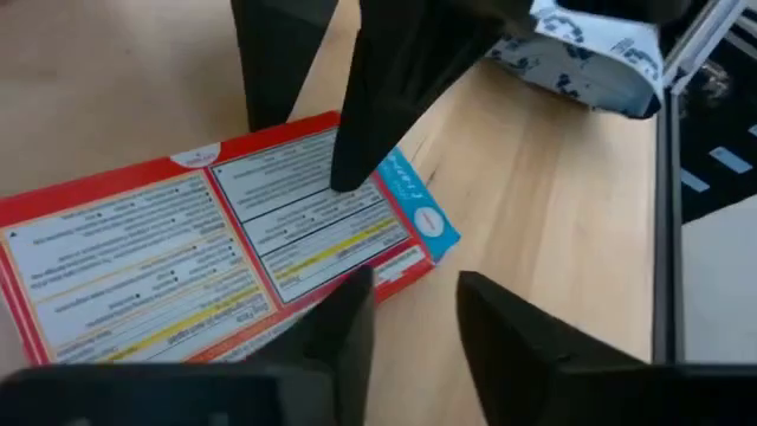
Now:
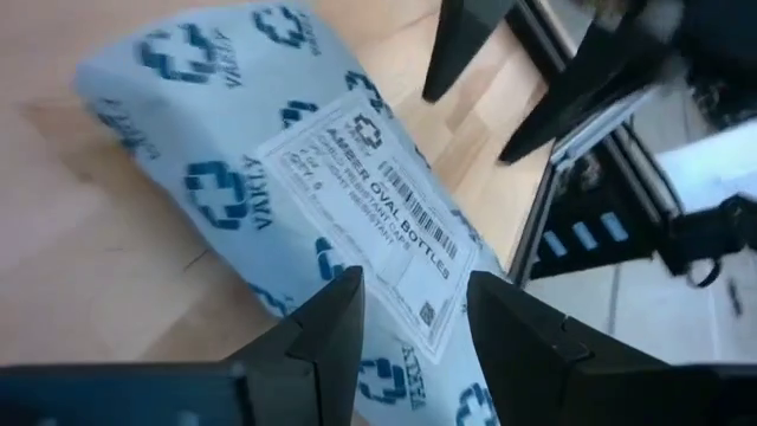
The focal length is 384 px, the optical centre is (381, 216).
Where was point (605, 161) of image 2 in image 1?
[731, 63]
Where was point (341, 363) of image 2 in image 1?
on the gripper
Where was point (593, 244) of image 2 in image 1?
[745, 166]
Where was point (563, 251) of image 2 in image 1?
[705, 186]
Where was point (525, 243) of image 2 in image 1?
[663, 190]
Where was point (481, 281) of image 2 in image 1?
on the gripper
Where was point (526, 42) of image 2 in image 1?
out of view
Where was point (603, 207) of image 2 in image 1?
[748, 120]
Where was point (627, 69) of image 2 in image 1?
out of view
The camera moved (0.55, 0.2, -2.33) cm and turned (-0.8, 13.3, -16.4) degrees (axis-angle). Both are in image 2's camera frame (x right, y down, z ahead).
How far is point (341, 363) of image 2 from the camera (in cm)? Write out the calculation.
Same point in image 1: it moves with the camera, so can't triangulate
Estimated depth: about 7.4 cm
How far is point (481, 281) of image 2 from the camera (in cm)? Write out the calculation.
Same point in image 1: it moves with the camera, so can't triangulate
Estimated depth: about 9.6 cm
